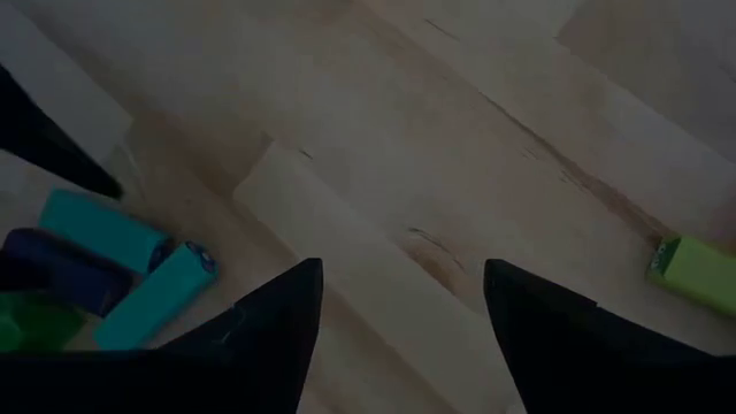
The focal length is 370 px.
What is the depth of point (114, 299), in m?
0.212
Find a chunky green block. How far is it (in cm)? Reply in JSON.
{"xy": [691, 268], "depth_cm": 16.8}
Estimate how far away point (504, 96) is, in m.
0.199
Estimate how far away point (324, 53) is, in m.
0.214
